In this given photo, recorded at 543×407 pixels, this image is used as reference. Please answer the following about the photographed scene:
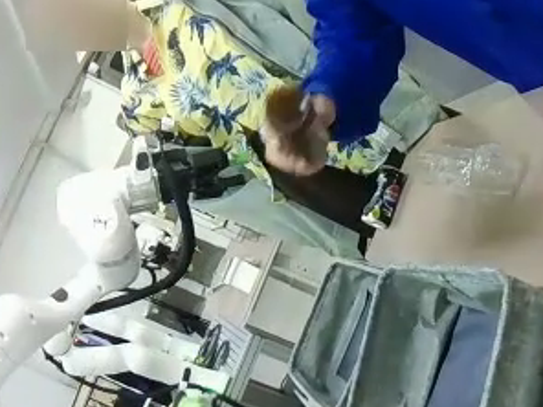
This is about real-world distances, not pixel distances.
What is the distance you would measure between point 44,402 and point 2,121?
2.47 meters

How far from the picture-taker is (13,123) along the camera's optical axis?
4.85 metres

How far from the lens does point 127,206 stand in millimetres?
1102

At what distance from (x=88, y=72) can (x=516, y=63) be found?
563.1 centimetres

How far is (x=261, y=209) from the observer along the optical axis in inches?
60.40

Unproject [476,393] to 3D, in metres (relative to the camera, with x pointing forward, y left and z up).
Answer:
(0.697, -0.225, -0.215)

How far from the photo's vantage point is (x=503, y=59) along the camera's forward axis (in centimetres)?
86.7

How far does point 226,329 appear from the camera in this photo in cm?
286.4

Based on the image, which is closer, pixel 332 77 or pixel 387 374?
pixel 387 374

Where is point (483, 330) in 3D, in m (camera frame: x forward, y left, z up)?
(0.741, -0.247, -0.151)

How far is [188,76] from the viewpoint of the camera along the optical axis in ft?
4.44

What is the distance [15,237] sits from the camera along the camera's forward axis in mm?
5576

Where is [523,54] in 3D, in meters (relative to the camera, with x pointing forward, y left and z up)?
(0.837, -0.337, 0.206)

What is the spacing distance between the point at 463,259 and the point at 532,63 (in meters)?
0.29

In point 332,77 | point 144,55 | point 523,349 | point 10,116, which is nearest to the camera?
point 523,349

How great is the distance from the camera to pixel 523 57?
846 mm

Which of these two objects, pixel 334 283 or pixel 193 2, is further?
pixel 193 2

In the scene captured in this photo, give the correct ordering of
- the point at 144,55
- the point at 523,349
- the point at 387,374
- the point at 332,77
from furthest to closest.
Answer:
the point at 144,55, the point at 332,77, the point at 387,374, the point at 523,349

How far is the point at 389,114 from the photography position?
1.25 meters

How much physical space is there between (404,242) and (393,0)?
0.42 metres

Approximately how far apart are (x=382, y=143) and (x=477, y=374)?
2.181 ft

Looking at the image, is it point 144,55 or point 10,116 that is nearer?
point 144,55

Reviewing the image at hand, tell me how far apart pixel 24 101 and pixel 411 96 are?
4338mm
